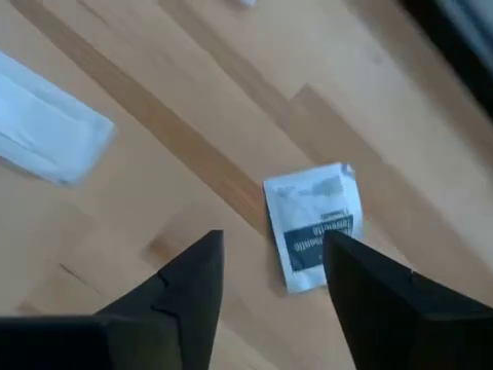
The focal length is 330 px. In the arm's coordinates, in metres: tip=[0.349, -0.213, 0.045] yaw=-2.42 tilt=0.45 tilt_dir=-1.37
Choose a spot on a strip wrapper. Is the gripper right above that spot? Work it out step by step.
Strip wrapper: pixel (4, 93)
Spot straight below the gripper: (244, 226)
Offset right in the image: about -0.101 m
Offset up in the image: about 0.057 m
Image right, in the arm's axes = (cos(yaw), sin(yaw)) = (cos(-2.42), sin(-2.42)) = (-0.751, -0.661)
Image up, in the arm's axes = (-sin(yaw), cos(yaw)) = (0.661, -0.751)
Move = offset right * image right + offset up * image up = -0.101 * (-0.751, -0.661) + 0.057 * (0.661, -0.751) = (0.114, 0.024) m
Target = tip + move = (0.349, -0.213) + (0.114, 0.024) = (0.463, -0.189) m
Length of the move = sqrt(0.114^2 + 0.024^2) = 0.116 m
Lined up (within 0.02 m)? 0.116 >= 0.02, so no
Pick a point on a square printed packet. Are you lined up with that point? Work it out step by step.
Square printed packet: pixel (314, 226)
Spot straight below the gripper: (244, 226)
Offset right in the image: about 0.037 m
Offset up in the image: about 0.000 m
Image right, in the arm's axes = (cos(yaw), sin(yaw)) = (cos(-2.42), sin(-2.42)) = (-0.751, -0.661)
Image up, in the arm's axes = (-sin(yaw), cos(yaw)) = (0.661, -0.751)
Move = offset right * image right + offset up * image up = 0.037 * (-0.751, -0.661) + 0.000 * (0.661, -0.751) = (-0.028, -0.024) m
Target = tip + move = (0.349, -0.213) + (-0.028, -0.024) = (0.321, -0.237) m
Length of the move = sqrt((-0.028)^2 + (-0.024)^2) = 0.037 m
Lined up (within 0.02 m)? 0.037 >= 0.02, so no
